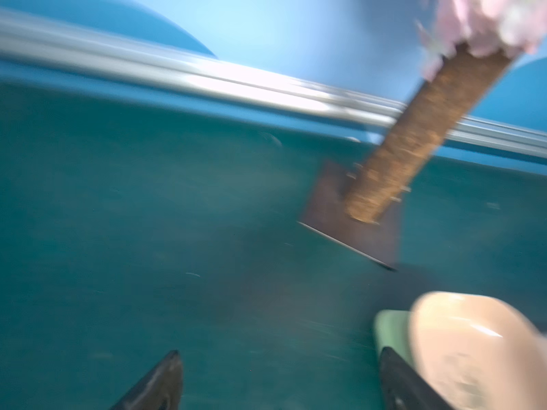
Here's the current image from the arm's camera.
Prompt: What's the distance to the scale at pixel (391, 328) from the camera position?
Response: 23.5 cm

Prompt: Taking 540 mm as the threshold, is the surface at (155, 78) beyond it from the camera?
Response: nope

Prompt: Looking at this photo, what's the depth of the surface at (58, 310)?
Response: 21.6 cm

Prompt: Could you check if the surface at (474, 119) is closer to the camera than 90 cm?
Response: yep

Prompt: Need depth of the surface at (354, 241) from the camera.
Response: 30.6 cm

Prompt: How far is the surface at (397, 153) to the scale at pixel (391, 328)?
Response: 17.6 cm

